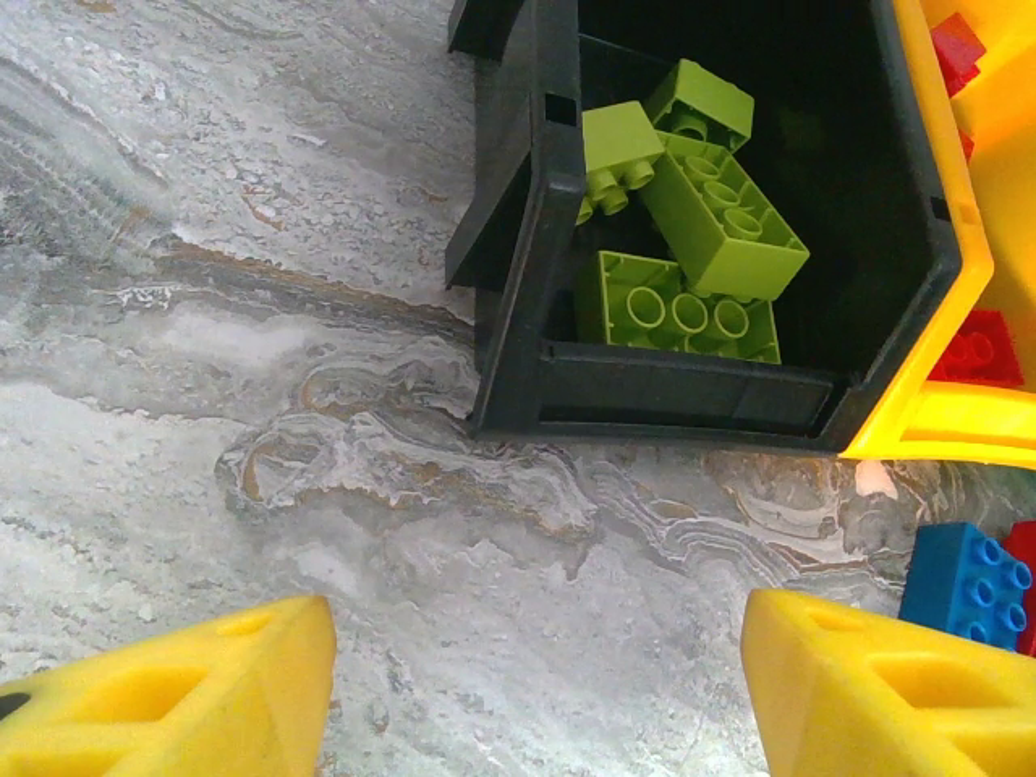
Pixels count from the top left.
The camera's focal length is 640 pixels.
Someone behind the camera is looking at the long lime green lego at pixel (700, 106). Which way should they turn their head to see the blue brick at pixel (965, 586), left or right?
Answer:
right
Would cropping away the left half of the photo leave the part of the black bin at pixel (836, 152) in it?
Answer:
yes
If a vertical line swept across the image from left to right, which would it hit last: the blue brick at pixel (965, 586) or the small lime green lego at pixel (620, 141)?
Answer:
the blue brick
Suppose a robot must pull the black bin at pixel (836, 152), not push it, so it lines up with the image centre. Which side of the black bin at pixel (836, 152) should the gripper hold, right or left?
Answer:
left
